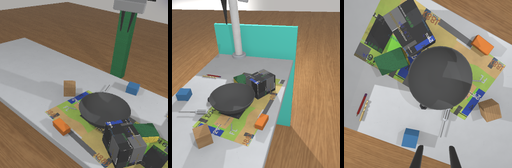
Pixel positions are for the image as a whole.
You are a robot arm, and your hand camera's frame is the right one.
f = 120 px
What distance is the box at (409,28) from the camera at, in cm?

30

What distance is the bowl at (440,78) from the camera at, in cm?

41

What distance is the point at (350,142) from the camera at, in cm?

122

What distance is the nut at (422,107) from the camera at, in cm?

43

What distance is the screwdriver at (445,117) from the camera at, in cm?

43

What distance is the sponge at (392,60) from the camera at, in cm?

37

